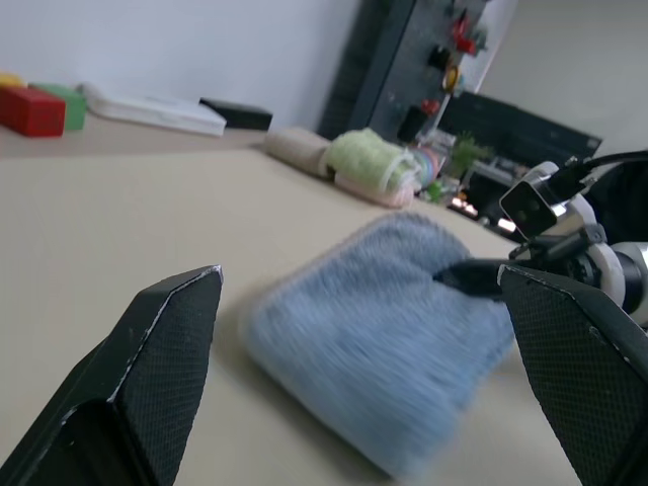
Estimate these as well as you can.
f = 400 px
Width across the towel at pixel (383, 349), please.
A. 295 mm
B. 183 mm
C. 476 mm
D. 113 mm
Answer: D
